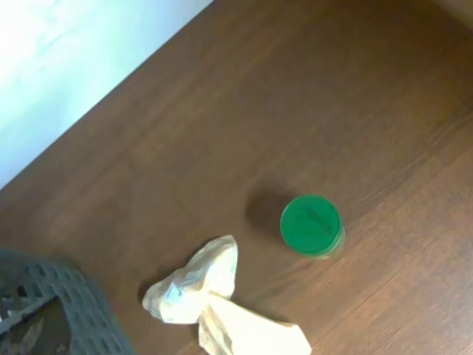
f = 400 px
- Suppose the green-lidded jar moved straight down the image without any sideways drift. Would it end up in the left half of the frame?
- No
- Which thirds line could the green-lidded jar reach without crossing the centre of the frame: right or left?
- Right
